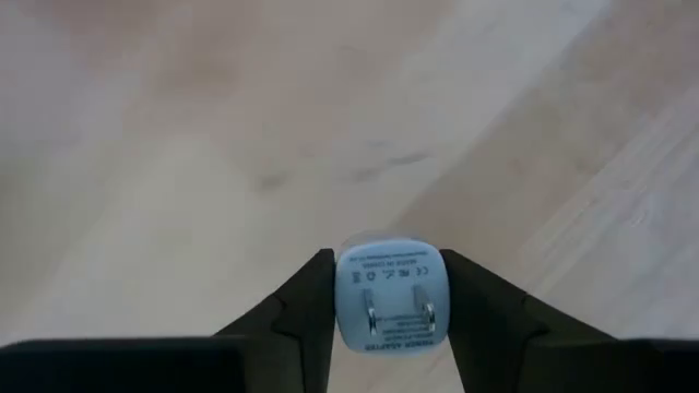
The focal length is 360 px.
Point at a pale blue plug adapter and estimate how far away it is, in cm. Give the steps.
Position in the image: (390, 295)
Edges: (392, 238), (392, 354)
Size in pixels = 354 - 238 = 116 px
Actual size ≈ 2.9 cm
Depth = focal length * actual size / size in pixels = 360 * 2.9 / 116 = 9.0 cm
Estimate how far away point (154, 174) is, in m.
0.153
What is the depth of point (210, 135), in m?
0.151
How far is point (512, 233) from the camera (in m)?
0.148
